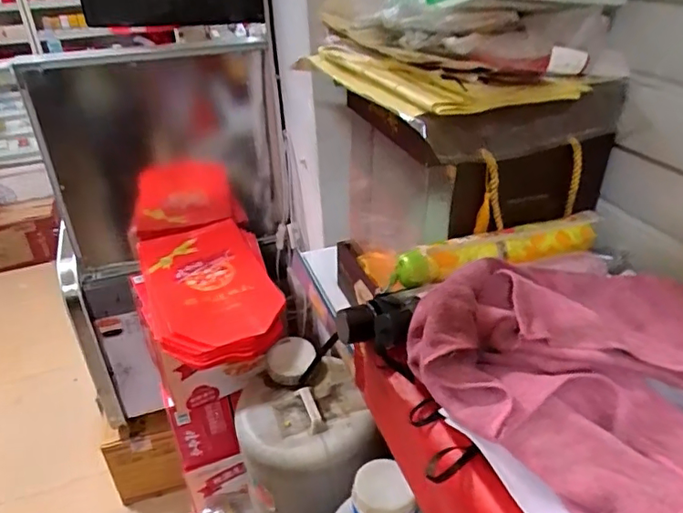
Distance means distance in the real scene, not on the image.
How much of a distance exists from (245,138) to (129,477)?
1.205 metres

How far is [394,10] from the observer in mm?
626

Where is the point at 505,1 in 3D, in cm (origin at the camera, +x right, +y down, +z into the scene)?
(16.7, -25.9, 54.8)

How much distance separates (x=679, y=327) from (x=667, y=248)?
165mm

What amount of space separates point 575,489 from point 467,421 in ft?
0.284

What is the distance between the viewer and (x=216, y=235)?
51.92 inches

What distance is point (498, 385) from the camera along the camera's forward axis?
0.419 metres

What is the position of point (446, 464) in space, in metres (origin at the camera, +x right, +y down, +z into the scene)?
(0.084, 0.166, 0.430)

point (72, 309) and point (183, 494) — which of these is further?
point (183, 494)

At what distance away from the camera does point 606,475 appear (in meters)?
0.390

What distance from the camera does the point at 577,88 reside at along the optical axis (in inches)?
21.82

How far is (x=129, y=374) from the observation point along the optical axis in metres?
1.422

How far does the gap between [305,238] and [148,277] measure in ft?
1.221

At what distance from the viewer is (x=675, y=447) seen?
0.422 metres

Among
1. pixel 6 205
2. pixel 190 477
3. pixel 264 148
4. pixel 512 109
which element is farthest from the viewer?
pixel 6 205

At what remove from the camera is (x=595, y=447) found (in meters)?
0.403

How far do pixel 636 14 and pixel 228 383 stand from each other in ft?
3.199

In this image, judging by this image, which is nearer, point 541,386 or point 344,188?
point 541,386

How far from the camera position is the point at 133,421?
1.572m

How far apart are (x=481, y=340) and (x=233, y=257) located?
0.866 meters

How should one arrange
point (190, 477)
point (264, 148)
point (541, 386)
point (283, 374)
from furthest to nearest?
1. point (264, 148)
2. point (190, 477)
3. point (283, 374)
4. point (541, 386)

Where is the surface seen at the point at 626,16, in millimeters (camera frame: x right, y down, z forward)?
(313, -262, 590)

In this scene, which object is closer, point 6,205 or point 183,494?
point 183,494
